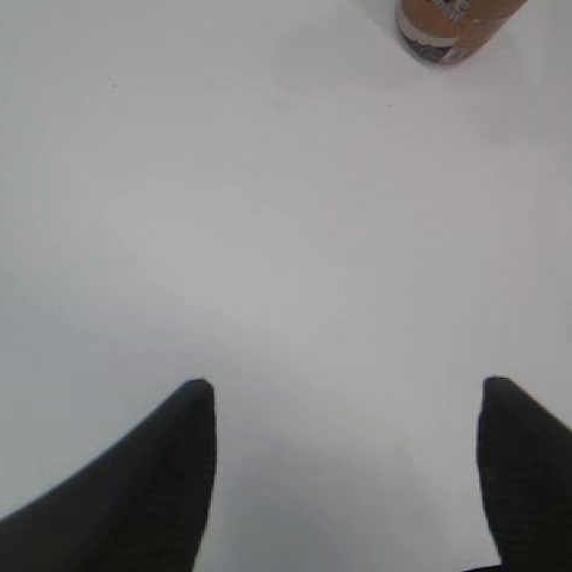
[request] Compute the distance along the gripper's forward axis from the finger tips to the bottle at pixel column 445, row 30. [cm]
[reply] 22.8
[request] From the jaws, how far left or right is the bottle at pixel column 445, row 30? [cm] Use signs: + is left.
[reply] -5.2
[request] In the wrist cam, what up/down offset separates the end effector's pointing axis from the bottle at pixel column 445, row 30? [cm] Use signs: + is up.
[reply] +7.7
